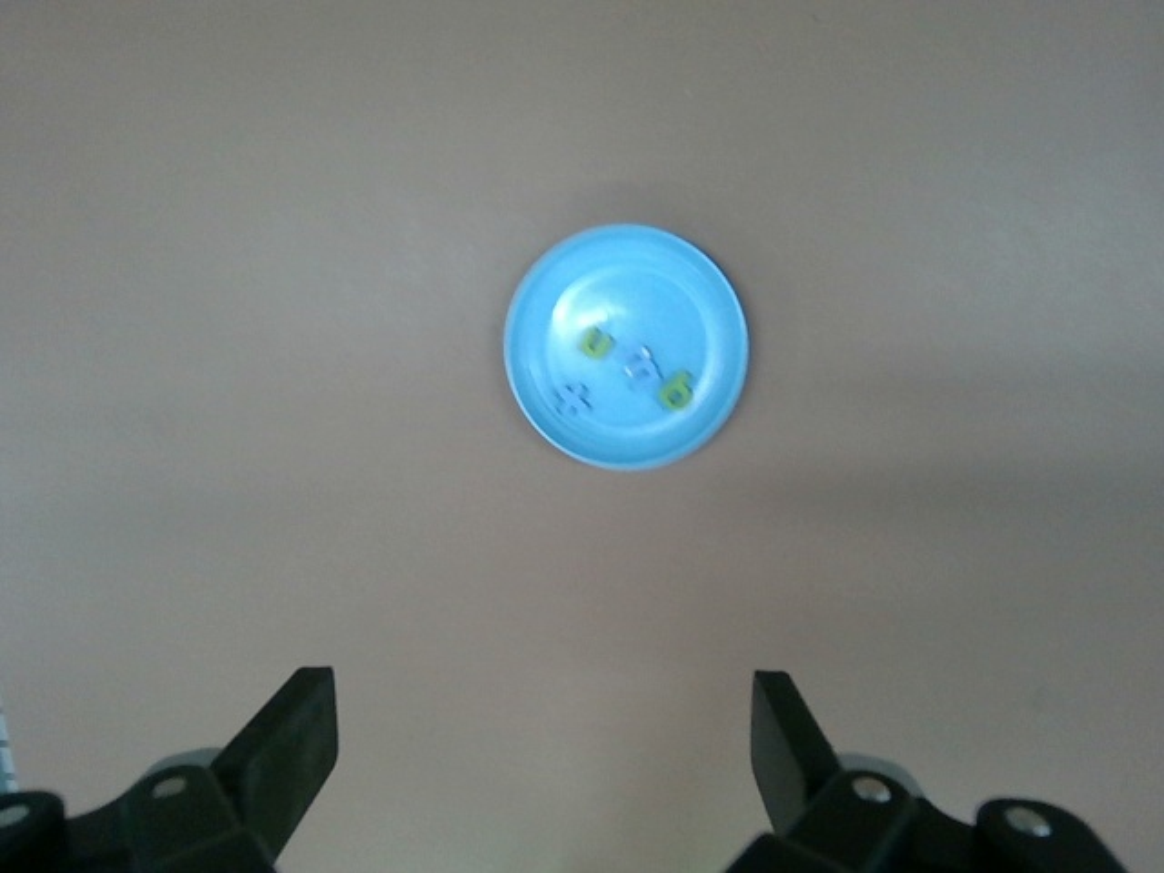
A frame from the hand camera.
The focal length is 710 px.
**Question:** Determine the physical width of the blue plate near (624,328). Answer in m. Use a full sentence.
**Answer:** The real-world width of the blue plate near (624,328) is close to 0.199 meters.

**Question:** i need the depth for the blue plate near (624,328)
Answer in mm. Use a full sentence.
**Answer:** Relative to the camera, the blue plate near (624,328) sits at a depth of 598 millimeters.

